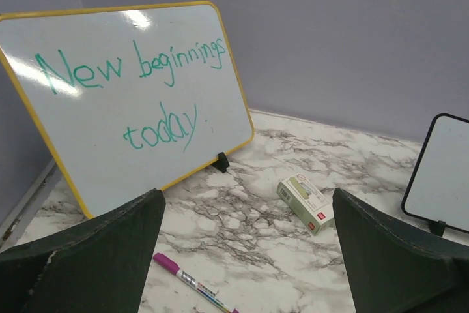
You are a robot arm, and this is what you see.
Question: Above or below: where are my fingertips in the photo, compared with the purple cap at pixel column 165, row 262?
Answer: above

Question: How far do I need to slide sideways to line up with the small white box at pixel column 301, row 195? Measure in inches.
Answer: 3.2 inches to the right

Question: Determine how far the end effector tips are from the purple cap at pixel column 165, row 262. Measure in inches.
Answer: about 11.9 inches

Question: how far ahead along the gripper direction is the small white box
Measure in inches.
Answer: about 7.8 inches

